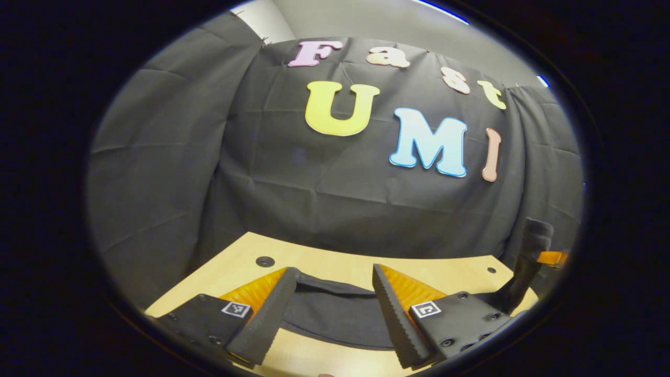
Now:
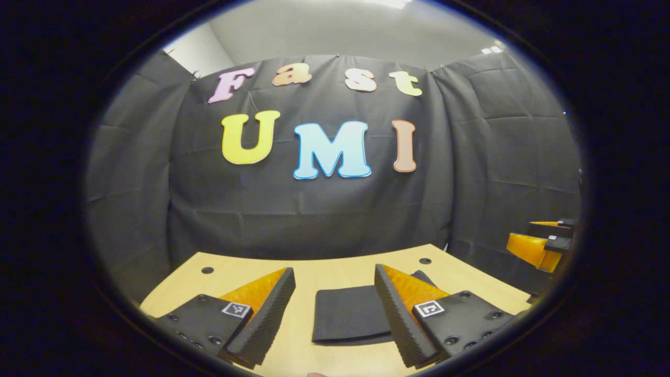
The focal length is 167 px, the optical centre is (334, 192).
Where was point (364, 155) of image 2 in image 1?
[462, 155]
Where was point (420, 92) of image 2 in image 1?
[504, 106]
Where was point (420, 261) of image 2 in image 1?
[488, 269]
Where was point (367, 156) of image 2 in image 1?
[464, 157]
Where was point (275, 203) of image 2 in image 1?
[363, 187]
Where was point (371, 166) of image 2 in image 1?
[466, 167]
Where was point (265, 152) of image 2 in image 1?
[359, 126]
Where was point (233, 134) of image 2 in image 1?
[321, 101]
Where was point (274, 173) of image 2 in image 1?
[365, 152]
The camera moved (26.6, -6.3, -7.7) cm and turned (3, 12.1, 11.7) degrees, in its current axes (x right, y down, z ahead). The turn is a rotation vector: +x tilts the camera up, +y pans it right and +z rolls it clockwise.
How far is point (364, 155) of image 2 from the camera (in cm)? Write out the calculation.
Match in image 1: (462, 155)
Lens distortion: too large to triangulate
Depth ≈ 82.6 cm
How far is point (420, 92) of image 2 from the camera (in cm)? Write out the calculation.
Match in image 1: (504, 106)
Lens distortion: too large to triangulate
Depth ≈ 86.9 cm
